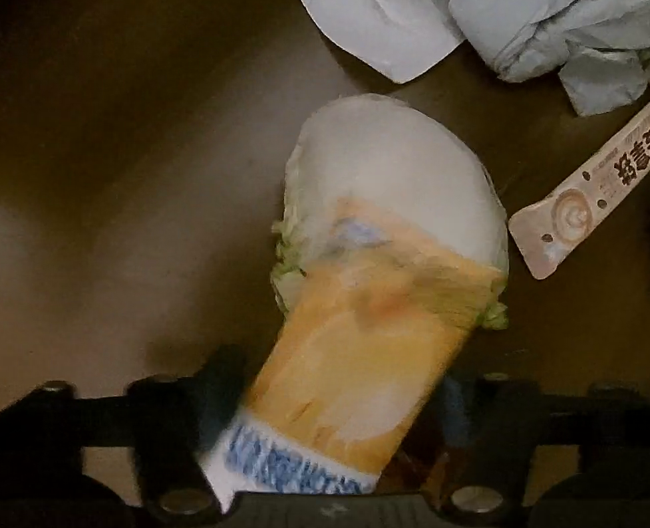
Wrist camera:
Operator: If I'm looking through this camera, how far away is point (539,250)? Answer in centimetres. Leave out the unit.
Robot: 19.1
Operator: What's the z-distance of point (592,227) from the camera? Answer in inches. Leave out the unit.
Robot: 7.7
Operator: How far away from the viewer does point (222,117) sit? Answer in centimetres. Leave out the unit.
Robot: 17.8
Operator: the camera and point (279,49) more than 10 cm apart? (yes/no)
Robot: Yes.
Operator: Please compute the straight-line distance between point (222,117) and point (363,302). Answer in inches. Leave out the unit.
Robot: 3.8
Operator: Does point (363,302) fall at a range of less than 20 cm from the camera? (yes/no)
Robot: Yes.
